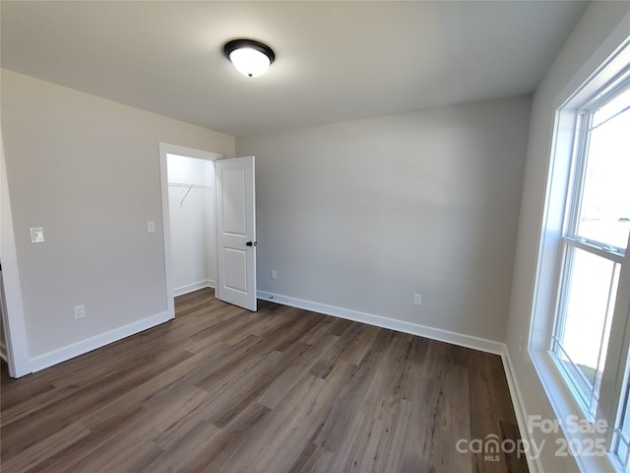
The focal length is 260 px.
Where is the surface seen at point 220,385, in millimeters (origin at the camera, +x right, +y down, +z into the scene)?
(-766, 1215, 2133)

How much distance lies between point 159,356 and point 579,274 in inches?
131

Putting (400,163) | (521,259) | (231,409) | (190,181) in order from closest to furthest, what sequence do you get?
(231,409) < (521,259) < (400,163) < (190,181)

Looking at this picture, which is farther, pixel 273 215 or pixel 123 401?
pixel 273 215

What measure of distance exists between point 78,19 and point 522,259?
3.41 metres

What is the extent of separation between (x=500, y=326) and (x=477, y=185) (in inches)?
55.5

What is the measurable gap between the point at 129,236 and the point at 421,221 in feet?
10.5

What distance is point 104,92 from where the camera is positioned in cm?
240

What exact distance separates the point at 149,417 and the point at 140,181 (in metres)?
2.30

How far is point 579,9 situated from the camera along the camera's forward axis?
4.22 feet

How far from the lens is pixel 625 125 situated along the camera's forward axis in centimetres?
114

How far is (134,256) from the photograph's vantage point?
115 inches

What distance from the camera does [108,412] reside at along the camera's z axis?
1849mm

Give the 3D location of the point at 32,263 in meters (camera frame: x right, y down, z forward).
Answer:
(-2.38, 0.23, 2.21)

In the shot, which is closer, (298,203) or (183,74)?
(183,74)

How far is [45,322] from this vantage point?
230cm

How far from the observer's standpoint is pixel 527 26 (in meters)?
1.43

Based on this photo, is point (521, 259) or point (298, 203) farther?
point (298, 203)

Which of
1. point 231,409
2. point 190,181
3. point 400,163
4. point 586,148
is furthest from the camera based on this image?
point 190,181

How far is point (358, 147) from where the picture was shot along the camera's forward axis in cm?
311

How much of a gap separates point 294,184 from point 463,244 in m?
2.17

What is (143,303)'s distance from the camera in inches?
119

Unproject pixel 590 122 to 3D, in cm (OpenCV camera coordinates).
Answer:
(155, -64, 147)
